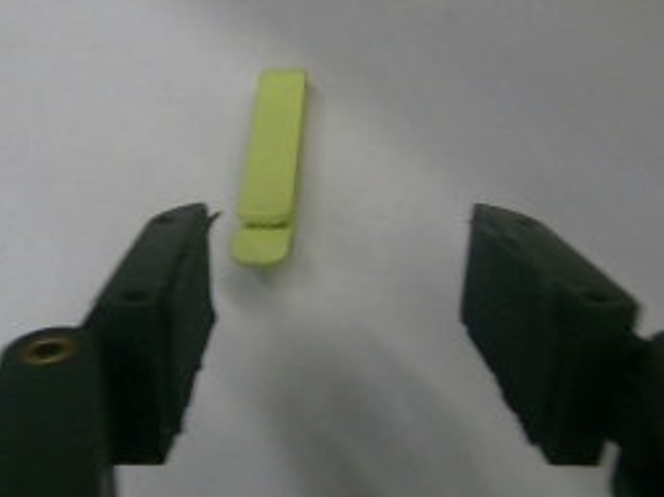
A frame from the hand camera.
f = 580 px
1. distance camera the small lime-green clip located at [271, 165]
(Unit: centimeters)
Around 14.3 cm.
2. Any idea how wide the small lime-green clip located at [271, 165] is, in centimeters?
It measures about 1.4 cm.
